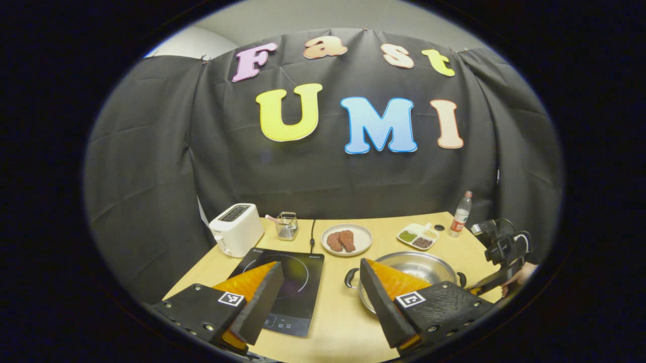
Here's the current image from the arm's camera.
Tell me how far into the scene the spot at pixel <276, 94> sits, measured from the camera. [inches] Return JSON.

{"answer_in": 27.6}

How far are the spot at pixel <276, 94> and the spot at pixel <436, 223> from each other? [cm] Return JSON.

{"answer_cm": 114.8}

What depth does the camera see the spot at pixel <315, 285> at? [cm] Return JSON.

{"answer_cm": 37.2}

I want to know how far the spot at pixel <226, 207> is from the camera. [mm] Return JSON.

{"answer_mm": 922}

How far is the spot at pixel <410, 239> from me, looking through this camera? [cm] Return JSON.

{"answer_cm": 58.0}

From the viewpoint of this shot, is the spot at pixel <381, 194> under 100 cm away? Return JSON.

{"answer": true}

